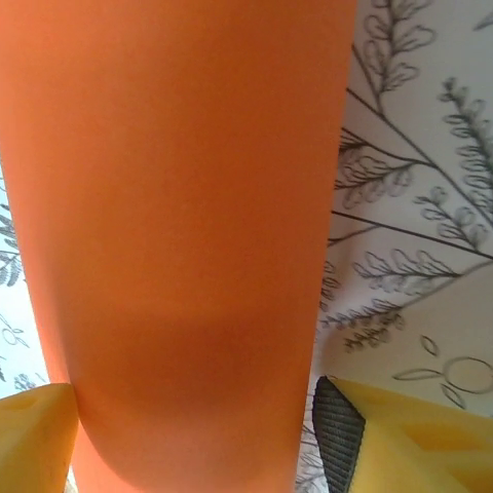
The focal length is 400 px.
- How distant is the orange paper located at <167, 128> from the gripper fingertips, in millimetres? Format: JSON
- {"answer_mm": 62}
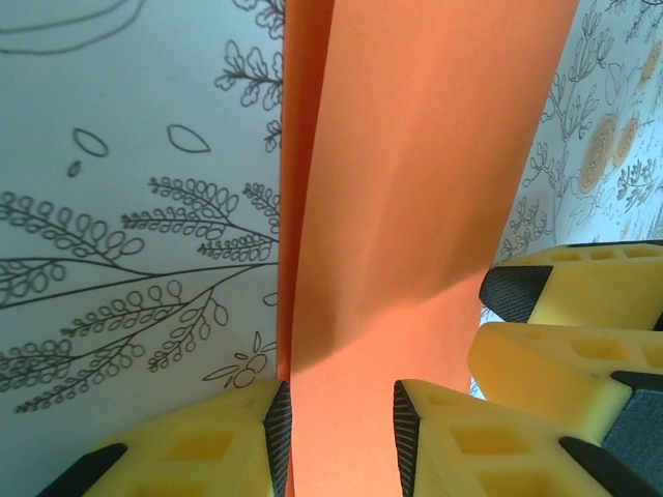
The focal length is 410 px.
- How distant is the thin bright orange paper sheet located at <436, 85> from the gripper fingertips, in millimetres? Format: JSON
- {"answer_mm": 76}
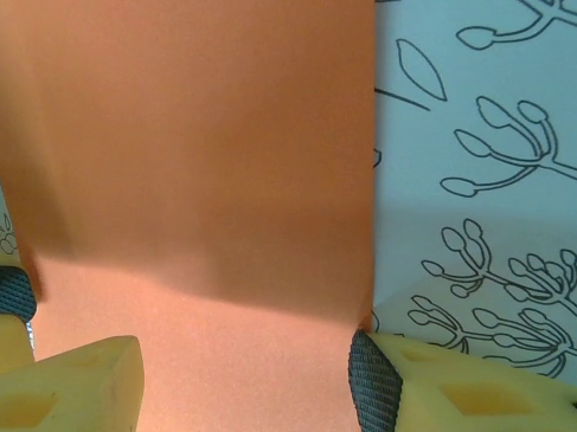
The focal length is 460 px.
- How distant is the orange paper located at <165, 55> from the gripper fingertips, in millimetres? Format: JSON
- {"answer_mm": 61}
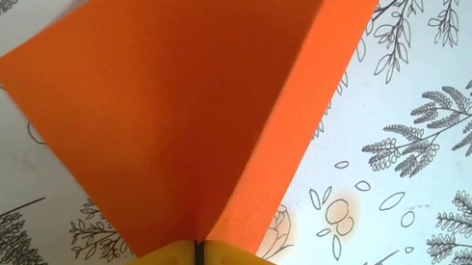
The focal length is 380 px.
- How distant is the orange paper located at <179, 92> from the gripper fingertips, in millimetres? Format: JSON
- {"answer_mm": 42}
